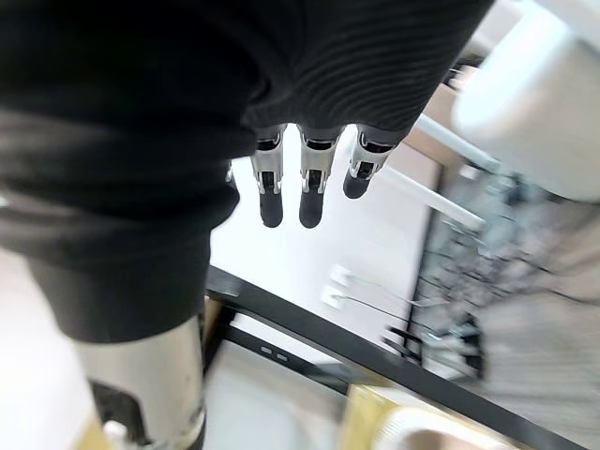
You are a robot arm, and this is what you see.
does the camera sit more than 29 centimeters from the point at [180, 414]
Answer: no
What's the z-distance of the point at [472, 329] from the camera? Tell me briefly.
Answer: 93.8 centimeters from the camera.
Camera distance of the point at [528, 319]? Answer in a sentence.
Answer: It's 78.8 centimeters away.
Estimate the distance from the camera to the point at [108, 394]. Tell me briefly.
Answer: Approximately 10.2 centimeters.
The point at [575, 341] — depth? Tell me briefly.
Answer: Estimated at 65.6 centimeters.
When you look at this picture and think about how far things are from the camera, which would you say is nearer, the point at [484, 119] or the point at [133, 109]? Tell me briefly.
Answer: the point at [133, 109]
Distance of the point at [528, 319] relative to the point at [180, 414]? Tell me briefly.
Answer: About 97.6 centimeters apart.
